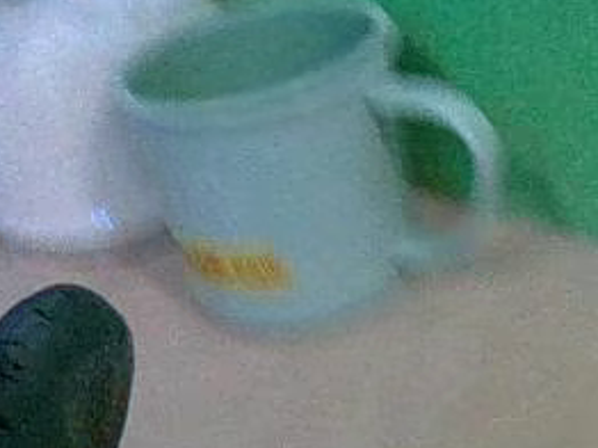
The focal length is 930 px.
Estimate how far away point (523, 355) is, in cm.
25.9
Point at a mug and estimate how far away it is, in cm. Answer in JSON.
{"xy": [263, 110], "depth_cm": 24.7}
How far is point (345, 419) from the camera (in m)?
0.251
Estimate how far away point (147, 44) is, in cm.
30.8
